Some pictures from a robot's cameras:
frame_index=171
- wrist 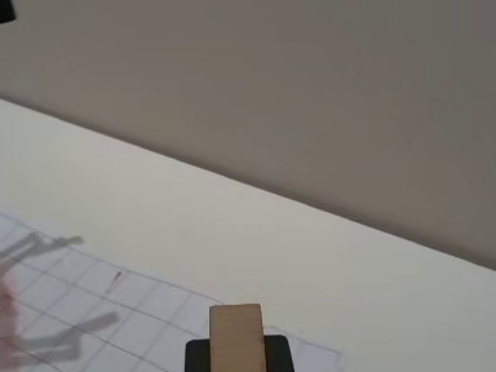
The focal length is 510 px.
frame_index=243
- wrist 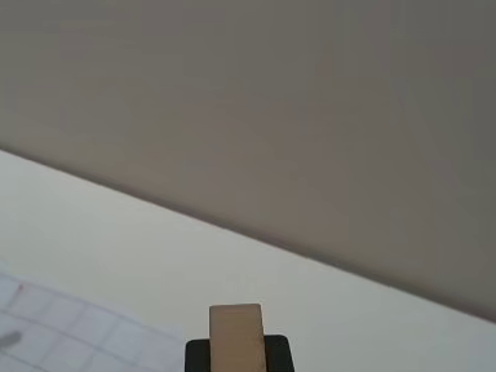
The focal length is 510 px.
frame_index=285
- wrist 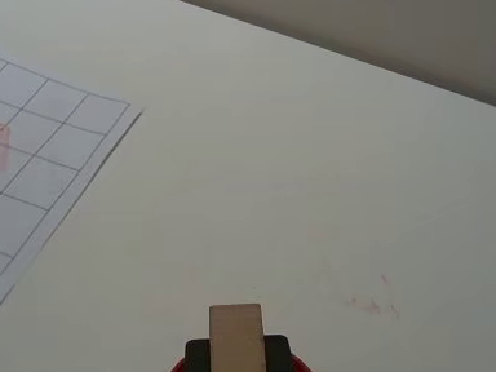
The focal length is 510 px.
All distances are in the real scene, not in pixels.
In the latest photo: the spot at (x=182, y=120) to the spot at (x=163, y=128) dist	0.013 m.
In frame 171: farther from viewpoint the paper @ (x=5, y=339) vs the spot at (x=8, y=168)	The spot at (x=8, y=168).
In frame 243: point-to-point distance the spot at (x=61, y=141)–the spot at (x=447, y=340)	0.364 m.
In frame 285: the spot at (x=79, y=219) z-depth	0.243 m.
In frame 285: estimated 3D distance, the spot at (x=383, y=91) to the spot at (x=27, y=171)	0.217 m.
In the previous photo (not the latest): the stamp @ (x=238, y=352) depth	0.151 m.
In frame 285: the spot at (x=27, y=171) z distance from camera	0.258 m.
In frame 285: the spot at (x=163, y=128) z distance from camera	0.290 m.
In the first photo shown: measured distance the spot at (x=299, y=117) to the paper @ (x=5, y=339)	0.254 m.
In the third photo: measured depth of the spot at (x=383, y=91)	0.328 m.
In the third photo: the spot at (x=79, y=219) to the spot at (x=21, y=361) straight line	0.072 m.
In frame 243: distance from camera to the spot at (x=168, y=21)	0.370 m.
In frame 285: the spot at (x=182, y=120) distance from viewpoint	0.296 m.
